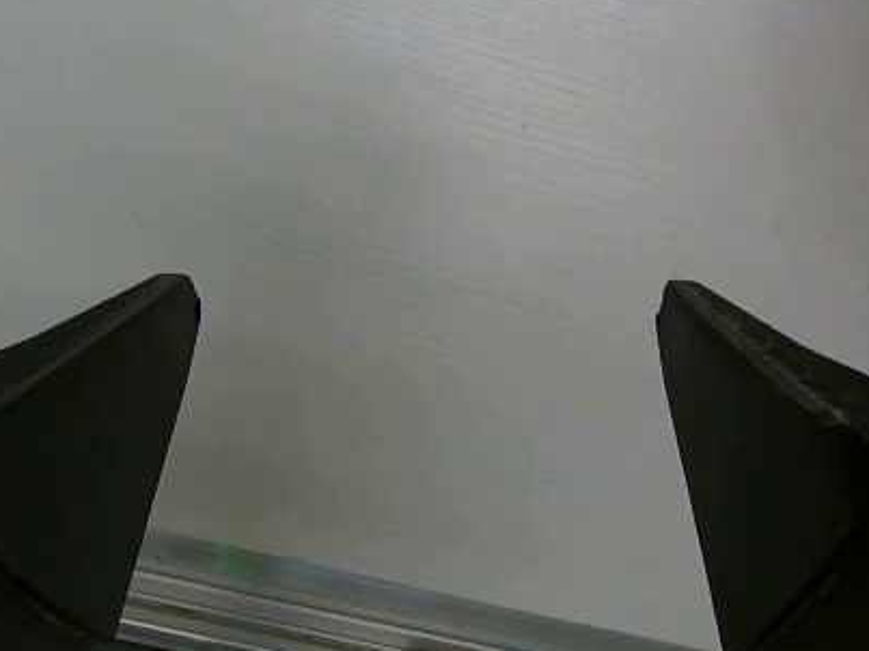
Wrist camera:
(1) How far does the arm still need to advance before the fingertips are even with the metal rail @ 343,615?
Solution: Around 1.3 cm forward.
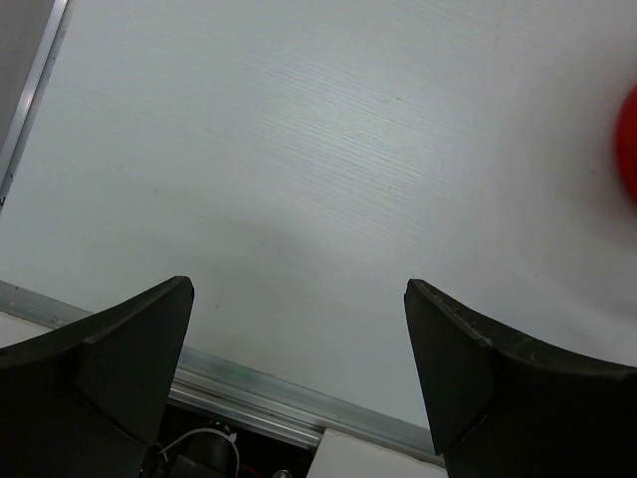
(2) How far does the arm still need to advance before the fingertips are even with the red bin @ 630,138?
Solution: Around 22.9 cm forward.
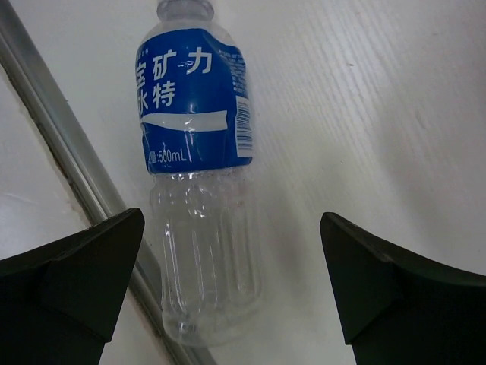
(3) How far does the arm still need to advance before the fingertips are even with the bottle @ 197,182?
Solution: Around 1.8 cm forward.
